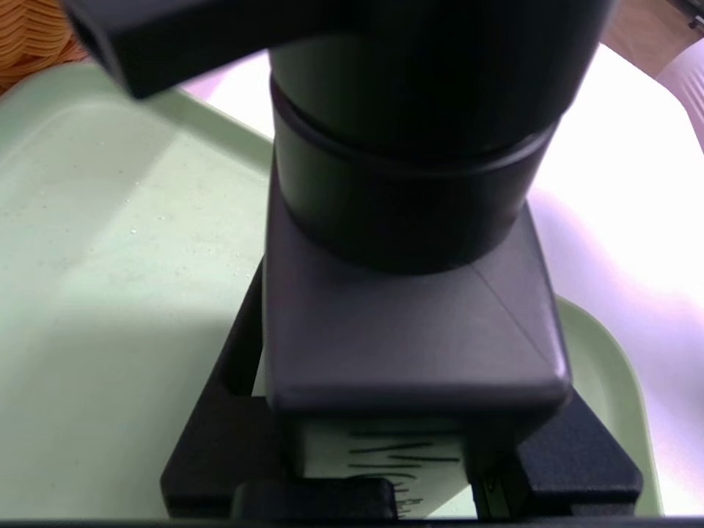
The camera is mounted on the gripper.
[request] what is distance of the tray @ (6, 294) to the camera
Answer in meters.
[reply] That's 0.123 m.
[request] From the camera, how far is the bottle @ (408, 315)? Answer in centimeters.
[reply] I'd say 6.1 cm.
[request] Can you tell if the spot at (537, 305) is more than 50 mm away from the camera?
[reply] Yes.
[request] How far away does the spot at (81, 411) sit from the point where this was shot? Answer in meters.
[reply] Maybe 0.118 m.
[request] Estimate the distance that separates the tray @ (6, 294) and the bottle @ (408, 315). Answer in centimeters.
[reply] roughly 11.9 cm
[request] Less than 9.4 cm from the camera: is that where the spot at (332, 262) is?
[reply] Yes.
